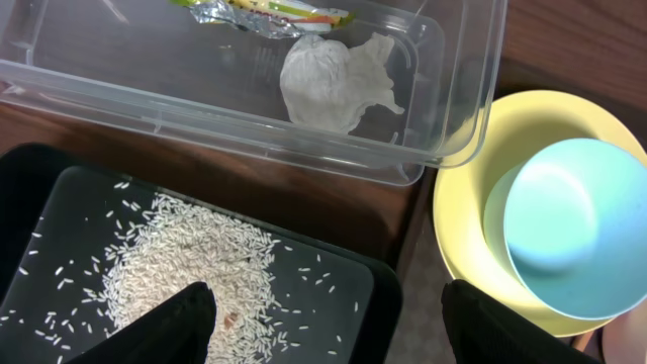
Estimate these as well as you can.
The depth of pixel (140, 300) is 23.6 centimeters.
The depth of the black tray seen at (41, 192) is 23.3 centimeters.
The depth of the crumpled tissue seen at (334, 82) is 22.3 centimeters.
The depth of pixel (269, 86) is 25.5 centimeters.
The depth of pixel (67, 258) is 23.5 centimeters.
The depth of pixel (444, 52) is 27.0 centimeters.
